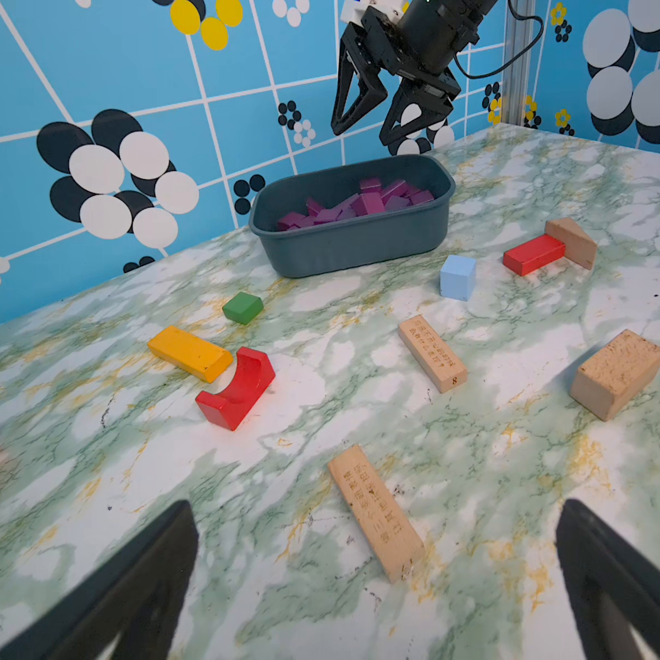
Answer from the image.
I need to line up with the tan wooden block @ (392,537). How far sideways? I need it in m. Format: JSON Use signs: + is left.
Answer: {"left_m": -0.014}
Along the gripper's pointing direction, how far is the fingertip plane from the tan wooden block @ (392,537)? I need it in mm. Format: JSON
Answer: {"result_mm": 71}
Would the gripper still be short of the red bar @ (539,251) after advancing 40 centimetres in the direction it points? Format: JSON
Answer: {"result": false}
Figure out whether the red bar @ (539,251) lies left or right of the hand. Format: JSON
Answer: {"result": "right"}
